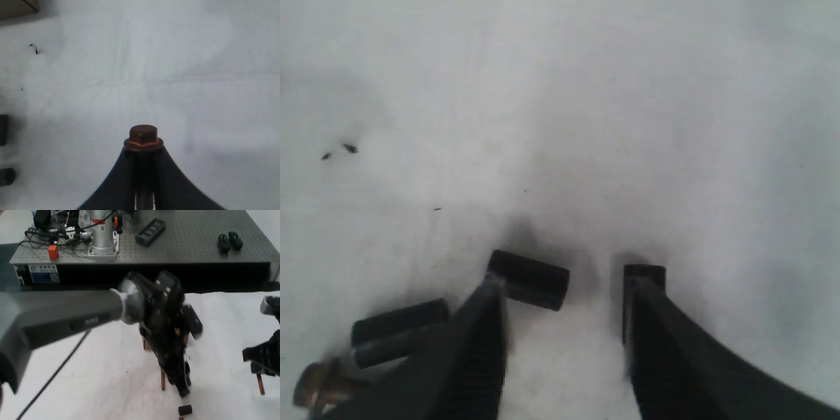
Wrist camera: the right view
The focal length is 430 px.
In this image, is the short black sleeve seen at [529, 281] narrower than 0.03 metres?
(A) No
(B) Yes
(B) Yes

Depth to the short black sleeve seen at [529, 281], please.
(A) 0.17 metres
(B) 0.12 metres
(A) 0.17 metres

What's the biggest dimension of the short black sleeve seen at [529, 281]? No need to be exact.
0.03 metres

